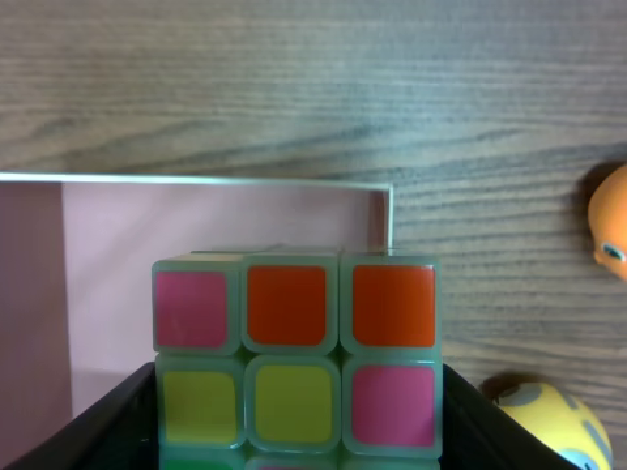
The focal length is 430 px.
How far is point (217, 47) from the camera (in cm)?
24.1
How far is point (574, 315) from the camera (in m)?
0.237
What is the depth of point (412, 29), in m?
0.229
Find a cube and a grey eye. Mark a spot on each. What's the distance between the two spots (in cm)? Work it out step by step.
Cube: pixel (293, 383), depth: about 8.0 cm
Grey eye: pixel (615, 253), depth: about 19.7 cm
Offset in the image plane: about 15.3 cm
Depth offset = 19.7 - 8.0 = 11.7 cm
Distance = sqrt(offset in the image plane^2 + depth offset^2) = sqrt(15.3^2 + 11.7^2) = 19.3 cm
